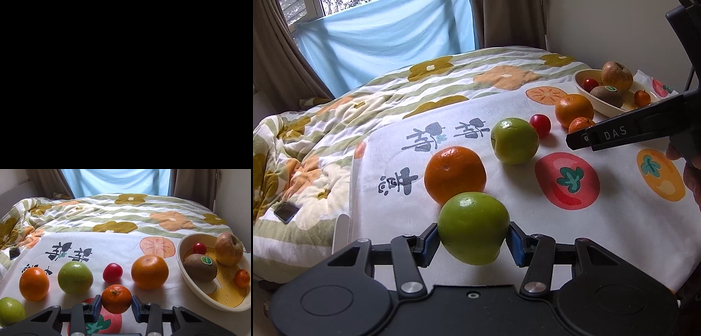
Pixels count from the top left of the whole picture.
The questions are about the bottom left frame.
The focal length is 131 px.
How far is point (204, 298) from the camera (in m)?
0.15
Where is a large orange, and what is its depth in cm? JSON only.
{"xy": [150, 272], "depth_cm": 18.2}
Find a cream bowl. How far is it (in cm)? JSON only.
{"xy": [180, 263], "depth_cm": 19.0}
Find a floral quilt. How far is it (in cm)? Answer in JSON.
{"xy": [131, 212], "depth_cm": 83.0}
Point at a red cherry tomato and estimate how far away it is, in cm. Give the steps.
Pixel: (112, 272)
Edge pixels: (107, 283), (117, 264)
Apparent size = sqrt((117 - 107)^2 + (283 - 264)^2) = 21 px
Real size ≈ 3.5 cm
Distance from the camera = focal length * real size / apparent size = 131 * 3.5 / 21 = 21.8 cm
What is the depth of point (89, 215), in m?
0.88
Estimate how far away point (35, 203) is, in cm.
98.4
